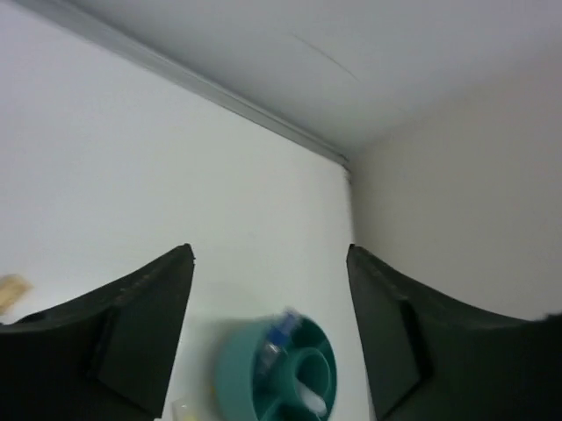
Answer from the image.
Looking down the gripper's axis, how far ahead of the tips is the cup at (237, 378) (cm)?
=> 2.5
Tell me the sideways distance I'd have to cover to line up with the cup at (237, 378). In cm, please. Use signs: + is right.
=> -4.7
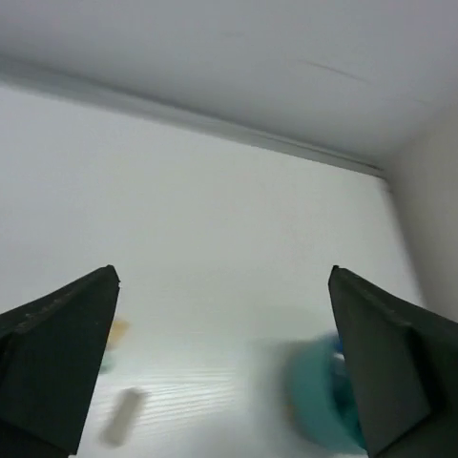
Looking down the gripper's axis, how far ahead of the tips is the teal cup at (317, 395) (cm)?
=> 4.8
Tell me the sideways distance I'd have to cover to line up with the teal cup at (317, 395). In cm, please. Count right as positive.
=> 9.8
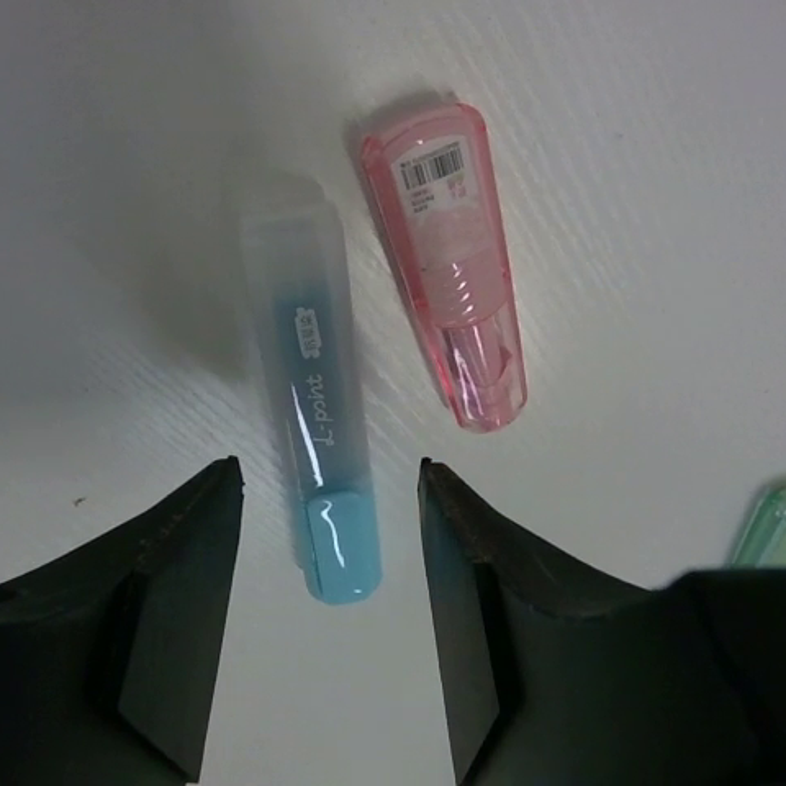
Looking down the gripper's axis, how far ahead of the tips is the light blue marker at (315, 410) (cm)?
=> 1.9
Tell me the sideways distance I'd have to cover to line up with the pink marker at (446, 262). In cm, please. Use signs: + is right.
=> 2.7
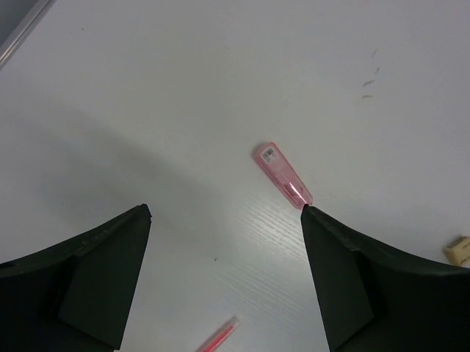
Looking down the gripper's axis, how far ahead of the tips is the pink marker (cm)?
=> 12.0
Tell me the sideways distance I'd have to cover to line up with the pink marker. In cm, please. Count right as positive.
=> 5.7
